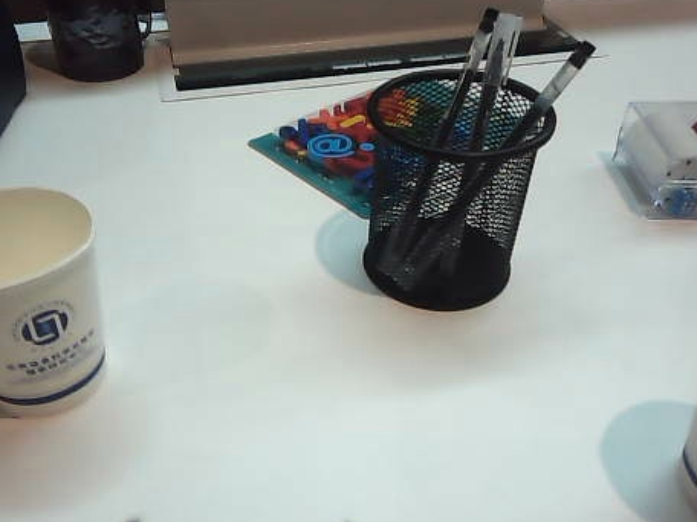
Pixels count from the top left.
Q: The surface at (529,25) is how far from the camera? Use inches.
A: The depth is 27.7 inches.
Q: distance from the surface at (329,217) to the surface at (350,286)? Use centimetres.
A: Best guess: 6.8 centimetres.
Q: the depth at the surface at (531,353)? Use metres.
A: About 0.353 metres from the camera.
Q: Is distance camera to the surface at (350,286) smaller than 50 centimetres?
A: Yes.
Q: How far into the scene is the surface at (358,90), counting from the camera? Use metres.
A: It's 0.586 metres away.
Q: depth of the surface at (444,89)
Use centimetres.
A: It's 38.2 centimetres away.
